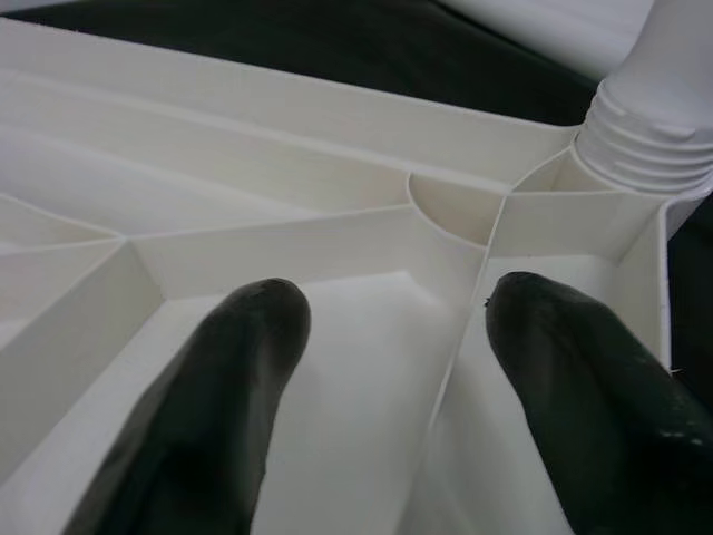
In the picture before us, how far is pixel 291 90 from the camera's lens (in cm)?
20.8

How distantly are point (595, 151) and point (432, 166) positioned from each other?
0.064 m

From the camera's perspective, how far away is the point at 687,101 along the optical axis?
0.461 feet

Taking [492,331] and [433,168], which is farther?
[433,168]

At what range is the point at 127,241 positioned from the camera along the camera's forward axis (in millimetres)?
156

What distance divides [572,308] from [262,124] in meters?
0.178

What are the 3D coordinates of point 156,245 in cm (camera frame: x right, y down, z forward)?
(-7.3, -0.7, 15.8)

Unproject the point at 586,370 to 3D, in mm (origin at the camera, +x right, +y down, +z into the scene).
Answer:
(33, 15, 66)

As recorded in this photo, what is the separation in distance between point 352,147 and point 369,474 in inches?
5.57

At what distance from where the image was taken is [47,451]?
0.131m

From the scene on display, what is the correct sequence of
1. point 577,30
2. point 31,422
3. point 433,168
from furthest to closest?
point 577,30 > point 433,168 > point 31,422

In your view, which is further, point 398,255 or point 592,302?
point 398,255

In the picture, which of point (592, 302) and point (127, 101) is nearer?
point (592, 302)

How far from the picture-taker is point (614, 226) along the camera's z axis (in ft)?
0.555

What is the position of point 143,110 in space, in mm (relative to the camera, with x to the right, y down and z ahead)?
(-111, -78, 225)

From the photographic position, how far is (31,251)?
158 millimetres

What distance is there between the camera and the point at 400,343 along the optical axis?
0.502ft

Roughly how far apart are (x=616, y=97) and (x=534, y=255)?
63mm

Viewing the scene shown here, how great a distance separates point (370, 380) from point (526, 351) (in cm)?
6.9

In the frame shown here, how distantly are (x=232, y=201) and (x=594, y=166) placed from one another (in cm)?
15.5

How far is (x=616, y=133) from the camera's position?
158 millimetres

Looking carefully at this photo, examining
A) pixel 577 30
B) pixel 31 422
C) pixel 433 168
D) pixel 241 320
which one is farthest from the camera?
pixel 577 30

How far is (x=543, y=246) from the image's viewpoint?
175mm
